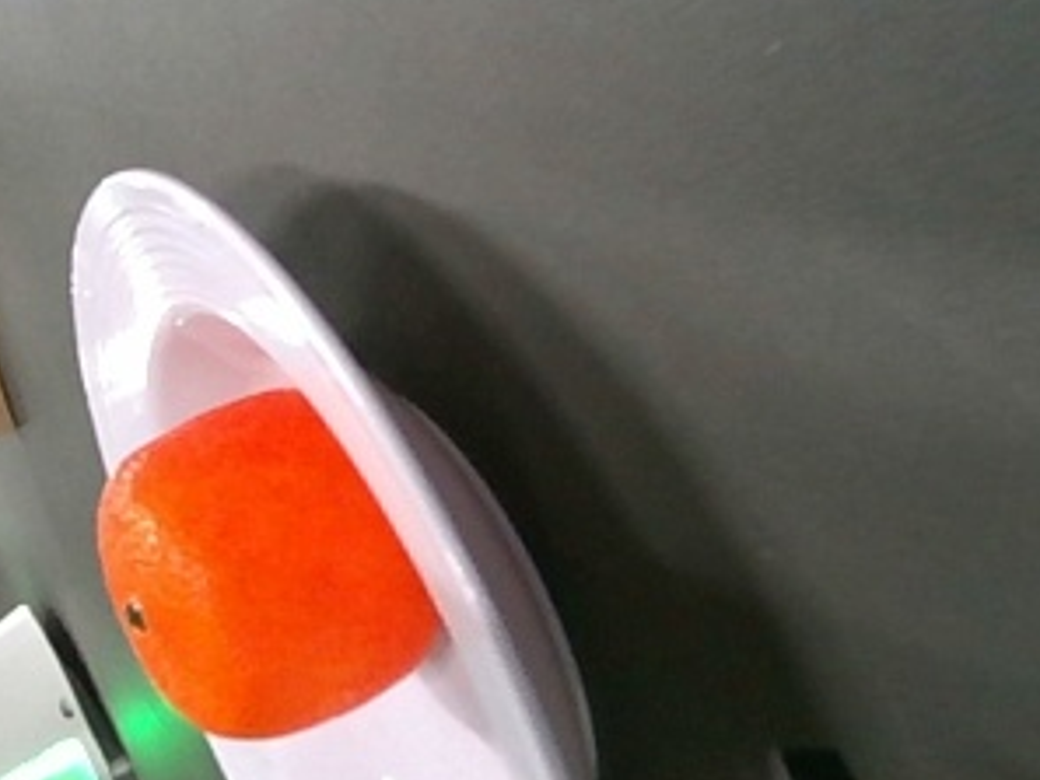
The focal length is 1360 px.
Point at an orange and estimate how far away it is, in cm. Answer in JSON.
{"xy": [271, 606], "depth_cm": 24.4}
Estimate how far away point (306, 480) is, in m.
0.249
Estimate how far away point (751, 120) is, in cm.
15.7
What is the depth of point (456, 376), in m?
0.244
